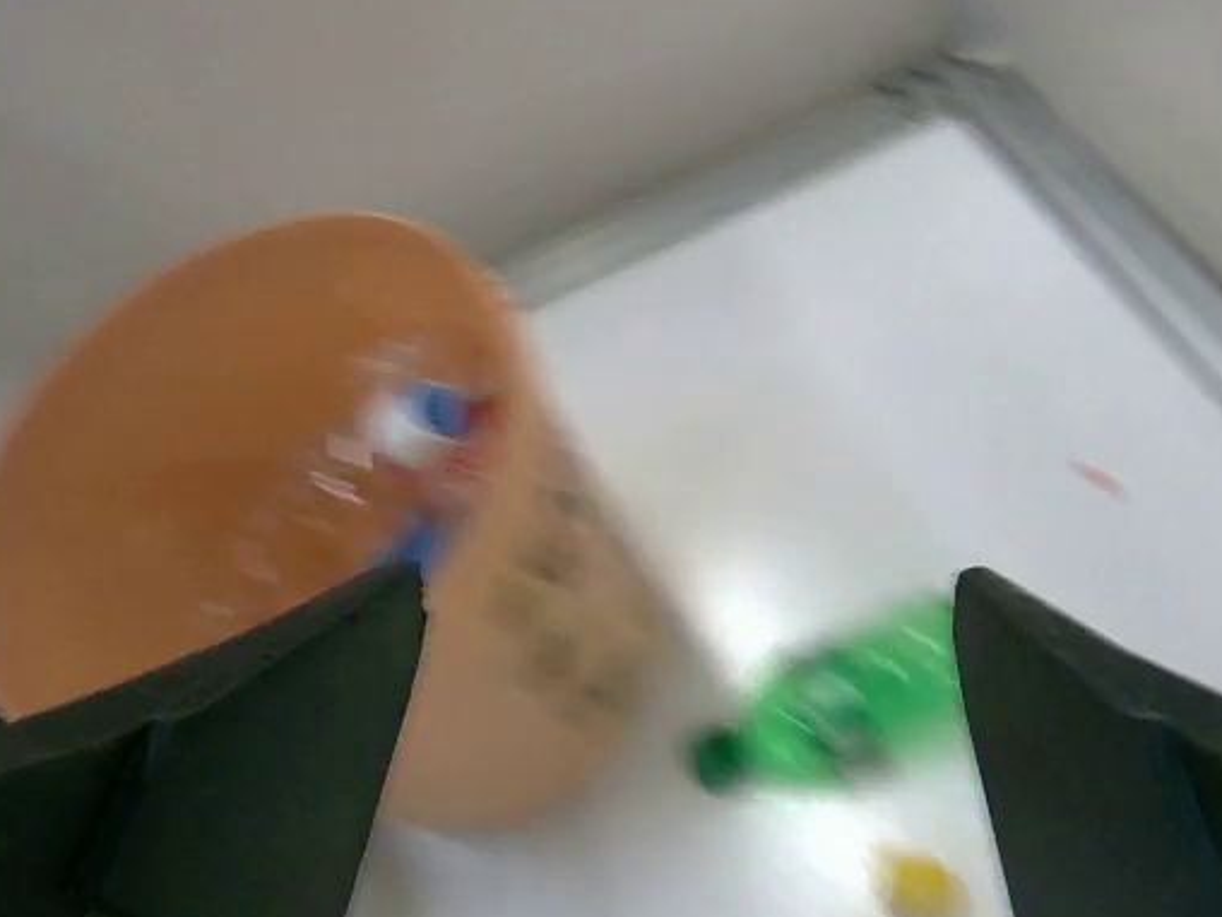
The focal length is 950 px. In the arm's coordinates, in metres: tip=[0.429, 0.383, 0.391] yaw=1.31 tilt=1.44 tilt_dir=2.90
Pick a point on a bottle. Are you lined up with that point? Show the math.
Bottle: at (847, 706)
Where the gripper would land if lowered straight down: (856, 905)
Offset right in the picture ≈ 0.004 m
Offset up in the picture ≈ 0.084 m
Picture right, in the arm's axes = (cos(yaw), sin(yaw)) = (cos(1.31), sin(1.31)) = (0.258, 0.966)
Picture up, in the arm's axes = (-sin(yaw), cos(yaw)) = (-0.966, 0.258)
Move = offset right × picture right + offset up × picture up = 0.004 × (0.258, 0.966) + 0.084 × (-0.966, 0.258) = (-0.080, 0.026) m
Target = tip + move = (0.429, 0.383) + (-0.080, 0.026) = (0.349, 0.409) m
Distance to move = √((-0.080)² + 0.026²) = 0.084 m
Lined up (within 0.02 m)? 0.084 ≥ 0.02, so no
